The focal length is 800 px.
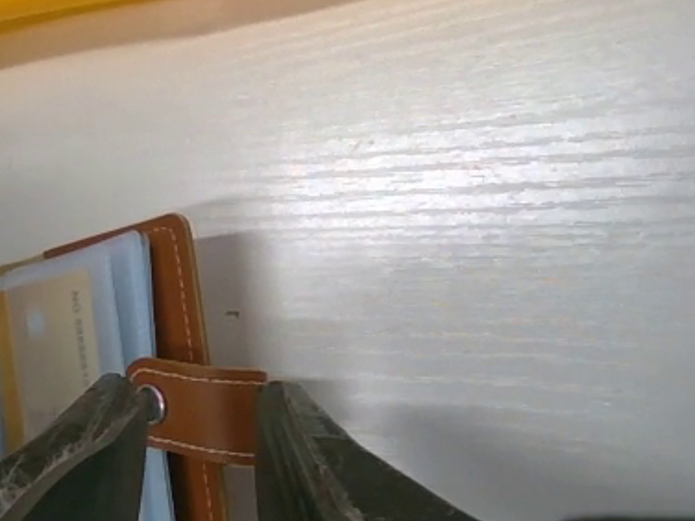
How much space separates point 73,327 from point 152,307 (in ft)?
0.097

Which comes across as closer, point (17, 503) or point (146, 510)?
point (17, 503)

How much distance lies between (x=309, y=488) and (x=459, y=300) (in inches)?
4.23

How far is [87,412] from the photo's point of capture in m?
0.116

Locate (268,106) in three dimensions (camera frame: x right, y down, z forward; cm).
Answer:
(-2.1, -4.1, 21.2)

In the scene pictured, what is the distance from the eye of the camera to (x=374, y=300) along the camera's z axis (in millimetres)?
200

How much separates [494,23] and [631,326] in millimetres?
74

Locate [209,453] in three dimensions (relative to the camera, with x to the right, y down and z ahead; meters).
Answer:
(-0.032, 0.045, 0.180)

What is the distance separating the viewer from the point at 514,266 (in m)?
0.189

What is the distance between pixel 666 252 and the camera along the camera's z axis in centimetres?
17.9

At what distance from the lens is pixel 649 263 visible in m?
0.180

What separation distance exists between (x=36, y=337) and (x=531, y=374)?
0.131 meters

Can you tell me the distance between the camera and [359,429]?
19.9 cm

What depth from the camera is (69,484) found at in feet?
0.287

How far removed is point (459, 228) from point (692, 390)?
0.194 feet

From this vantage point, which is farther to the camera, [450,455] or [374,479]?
[450,455]

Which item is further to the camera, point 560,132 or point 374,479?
point 560,132

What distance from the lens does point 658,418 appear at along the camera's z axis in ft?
0.584

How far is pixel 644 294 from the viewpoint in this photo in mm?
180

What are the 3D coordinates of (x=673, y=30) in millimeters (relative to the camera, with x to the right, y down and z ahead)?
(66, -47, 181)

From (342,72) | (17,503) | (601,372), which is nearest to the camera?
(17,503)

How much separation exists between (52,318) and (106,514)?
0.122 m

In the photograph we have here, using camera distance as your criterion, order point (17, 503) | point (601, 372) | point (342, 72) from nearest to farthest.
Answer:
1. point (17, 503)
2. point (601, 372)
3. point (342, 72)
